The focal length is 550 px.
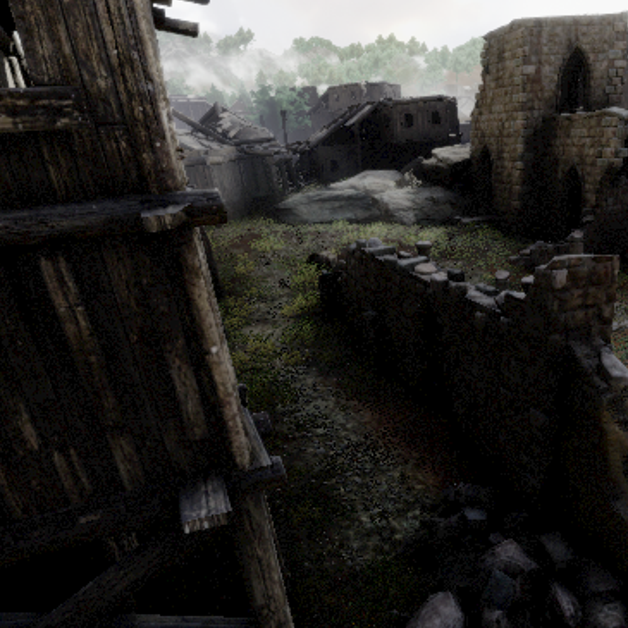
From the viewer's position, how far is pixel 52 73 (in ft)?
15.0

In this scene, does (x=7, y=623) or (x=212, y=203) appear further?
(x=7, y=623)

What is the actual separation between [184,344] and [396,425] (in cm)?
1040

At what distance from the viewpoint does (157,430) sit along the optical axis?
5531 mm

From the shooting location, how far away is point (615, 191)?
25.2 meters

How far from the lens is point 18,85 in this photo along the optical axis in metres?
10.5

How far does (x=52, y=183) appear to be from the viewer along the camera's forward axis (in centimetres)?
483

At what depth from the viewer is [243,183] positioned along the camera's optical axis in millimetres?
37074

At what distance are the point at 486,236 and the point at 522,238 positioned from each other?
222 cm

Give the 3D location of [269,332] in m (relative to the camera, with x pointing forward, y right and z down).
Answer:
(21.71, -1.67, 0.79)

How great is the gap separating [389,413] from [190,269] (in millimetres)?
11096

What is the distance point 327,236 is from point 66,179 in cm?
2574

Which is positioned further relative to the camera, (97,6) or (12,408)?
(12,408)

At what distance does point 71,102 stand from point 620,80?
32040 mm

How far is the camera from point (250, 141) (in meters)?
40.1

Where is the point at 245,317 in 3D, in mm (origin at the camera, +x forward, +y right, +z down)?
(23344, -2787, 208)

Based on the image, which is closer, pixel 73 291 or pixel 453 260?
pixel 73 291

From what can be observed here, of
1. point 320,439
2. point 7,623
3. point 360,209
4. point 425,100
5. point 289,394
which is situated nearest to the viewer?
point 7,623

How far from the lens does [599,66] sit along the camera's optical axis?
28.4m

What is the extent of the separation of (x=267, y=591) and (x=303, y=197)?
3146 cm

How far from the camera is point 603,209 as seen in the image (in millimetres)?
25082

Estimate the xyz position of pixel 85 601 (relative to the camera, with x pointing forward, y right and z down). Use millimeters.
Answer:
(5702, -2329, 2962)

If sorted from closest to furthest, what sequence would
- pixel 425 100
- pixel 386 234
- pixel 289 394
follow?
pixel 289 394, pixel 386 234, pixel 425 100
